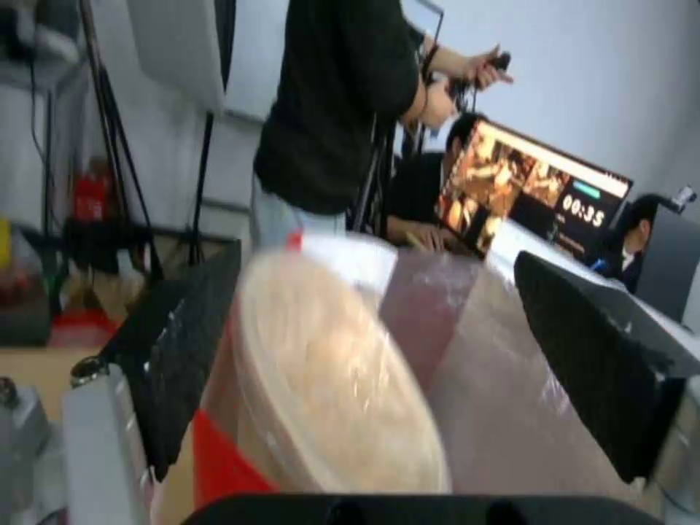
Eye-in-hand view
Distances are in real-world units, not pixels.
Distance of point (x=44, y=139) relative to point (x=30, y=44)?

approx. 0.44 m

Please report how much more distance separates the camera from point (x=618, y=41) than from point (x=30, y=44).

approx. 1.71 m

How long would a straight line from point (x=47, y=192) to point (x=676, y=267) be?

approx. 2.42 m

